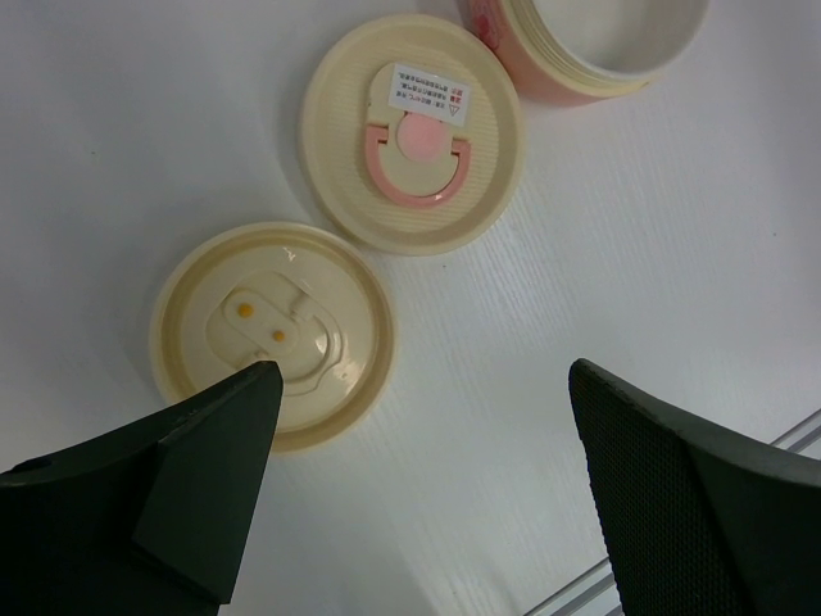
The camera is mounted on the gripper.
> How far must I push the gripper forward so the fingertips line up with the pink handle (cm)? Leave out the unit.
13.6
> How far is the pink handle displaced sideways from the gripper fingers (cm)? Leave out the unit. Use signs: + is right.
-2.1
